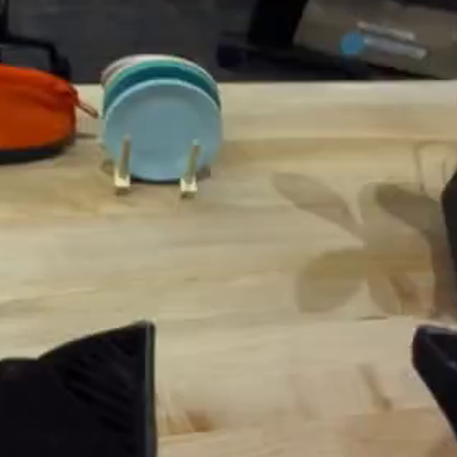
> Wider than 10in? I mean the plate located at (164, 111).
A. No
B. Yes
A.
